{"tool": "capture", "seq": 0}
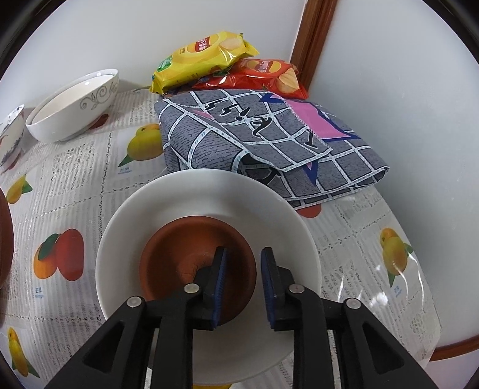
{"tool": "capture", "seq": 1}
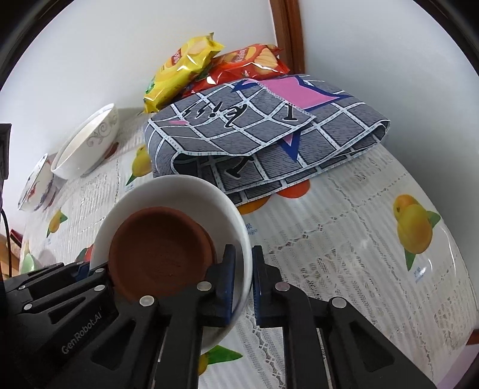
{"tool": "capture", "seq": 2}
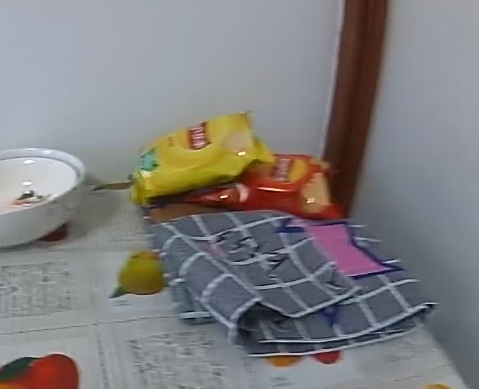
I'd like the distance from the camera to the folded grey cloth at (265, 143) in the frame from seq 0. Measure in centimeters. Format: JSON {"answer_cm": 19.0}
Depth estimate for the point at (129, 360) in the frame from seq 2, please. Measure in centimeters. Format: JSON {"answer_cm": 33.9}
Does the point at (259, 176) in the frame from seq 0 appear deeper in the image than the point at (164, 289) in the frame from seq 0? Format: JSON {"answer": true}
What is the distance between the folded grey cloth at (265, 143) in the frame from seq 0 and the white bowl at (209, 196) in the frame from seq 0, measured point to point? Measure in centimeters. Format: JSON {"answer_cm": 9.8}
